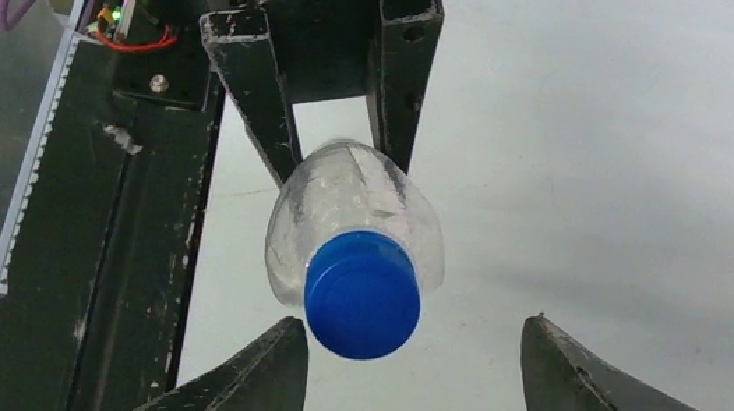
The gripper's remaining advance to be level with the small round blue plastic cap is 0.005 m.
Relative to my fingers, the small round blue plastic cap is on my left.
